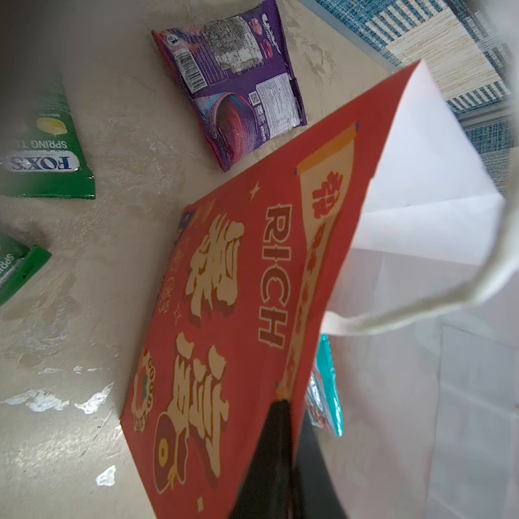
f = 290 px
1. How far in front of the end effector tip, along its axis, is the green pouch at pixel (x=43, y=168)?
approximately 159 millimeters
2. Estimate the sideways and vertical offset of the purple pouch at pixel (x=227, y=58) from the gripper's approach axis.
left 59 millimeters, then up 120 millimeters
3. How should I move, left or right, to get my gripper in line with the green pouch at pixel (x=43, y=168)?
left
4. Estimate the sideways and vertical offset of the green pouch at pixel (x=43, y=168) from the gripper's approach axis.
left 179 millimeters, then up 42 millimeters
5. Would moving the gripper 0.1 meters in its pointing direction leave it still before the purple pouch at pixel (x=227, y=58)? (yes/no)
yes
